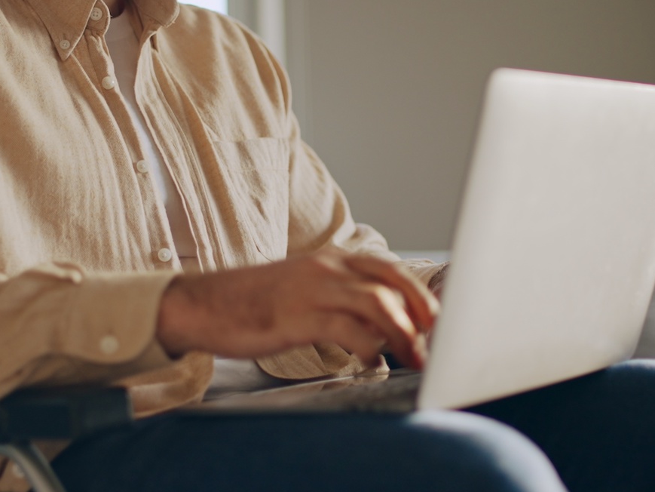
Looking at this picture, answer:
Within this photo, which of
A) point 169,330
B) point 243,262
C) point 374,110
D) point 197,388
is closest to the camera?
point 169,330

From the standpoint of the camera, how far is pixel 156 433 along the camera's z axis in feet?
2.40

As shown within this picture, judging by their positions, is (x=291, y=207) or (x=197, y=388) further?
(x=291, y=207)

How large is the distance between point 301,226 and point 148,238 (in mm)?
351

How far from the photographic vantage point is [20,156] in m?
0.95

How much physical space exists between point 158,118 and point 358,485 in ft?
2.04

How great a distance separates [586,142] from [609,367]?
1.05 ft

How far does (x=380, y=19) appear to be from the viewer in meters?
3.10

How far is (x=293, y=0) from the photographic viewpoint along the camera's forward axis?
2987 millimetres

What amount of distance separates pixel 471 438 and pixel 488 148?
0.57ft

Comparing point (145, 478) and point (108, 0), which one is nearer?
point (145, 478)

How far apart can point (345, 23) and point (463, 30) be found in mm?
405

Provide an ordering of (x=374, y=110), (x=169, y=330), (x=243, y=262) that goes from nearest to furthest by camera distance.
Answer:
(x=169, y=330) → (x=243, y=262) → (x=374, y=110)

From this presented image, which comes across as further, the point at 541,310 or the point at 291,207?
the point at 291,207

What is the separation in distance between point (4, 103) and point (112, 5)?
301mm

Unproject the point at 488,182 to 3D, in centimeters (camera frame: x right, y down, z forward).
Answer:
(10, -4, 62)

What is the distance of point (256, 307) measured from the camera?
668mm

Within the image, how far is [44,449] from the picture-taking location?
0.82 meters

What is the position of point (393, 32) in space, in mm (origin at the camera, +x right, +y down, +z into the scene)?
(197, -634, 3118)

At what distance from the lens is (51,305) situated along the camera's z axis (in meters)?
0.69

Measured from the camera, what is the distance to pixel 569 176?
0.71 meters

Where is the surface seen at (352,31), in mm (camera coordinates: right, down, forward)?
(72, -627, 3057)

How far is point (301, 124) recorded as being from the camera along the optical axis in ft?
9.81
